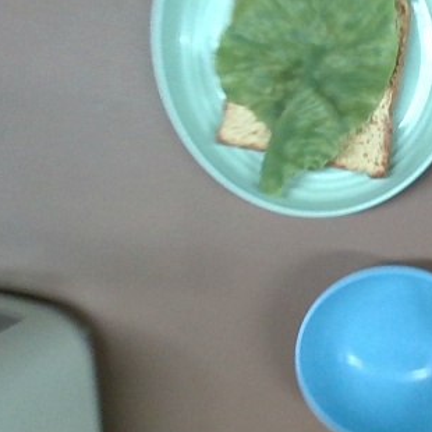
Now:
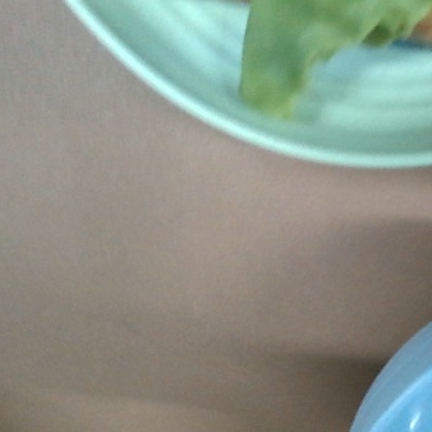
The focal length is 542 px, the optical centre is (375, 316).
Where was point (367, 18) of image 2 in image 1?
[305, 163]
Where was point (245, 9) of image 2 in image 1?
[263, 153]
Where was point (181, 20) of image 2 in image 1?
[235, 156]
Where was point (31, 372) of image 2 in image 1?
[148, 317]
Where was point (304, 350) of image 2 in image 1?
[286, 304]
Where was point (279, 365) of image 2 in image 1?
[274, 312]
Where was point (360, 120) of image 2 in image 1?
[308, 197]
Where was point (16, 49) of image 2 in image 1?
[162, 165]
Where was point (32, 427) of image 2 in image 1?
[145, 348]
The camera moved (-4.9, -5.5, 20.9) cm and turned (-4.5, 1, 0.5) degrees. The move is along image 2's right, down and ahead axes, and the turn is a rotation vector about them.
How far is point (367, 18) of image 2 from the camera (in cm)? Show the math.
Match in image 1: (305, 163)
Lens distortion: small
Corrected for the turn = (305, 163) rotated by (4.5, -1, -0.5) degrees = (292, 116)
Parallax in y = 116 − 18 = 98 px
Pixels from centre = 116 − 316 = -200 px
Depth = (focal length × move down − pixels from centre × move ahead) / parallax = (542 × (-5.5) − (-200) × 20.9) / 98 = (-2981 − (-4180)) / 98 = 1199 / 98 = 12.2 cm
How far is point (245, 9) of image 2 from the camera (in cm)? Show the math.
Match in image 1: (263, 153)
Lens distortion: small
Corrected for the turn = (263, 153) rotated by (4.5, -1, -0.5) degrees = (248, 106)
Parallax in y = 106 − 9 = 97 px
Pixels from centre = 106 − 316 = -210 px
Depth = (focal length × move down − pixels from centre × move ahead) / parallax = (542 × (-5.5) − (-210) × 20.9) / 97 = (-2981 − (-4389)) / 97 = 1408 / 97 = 14.5 cm
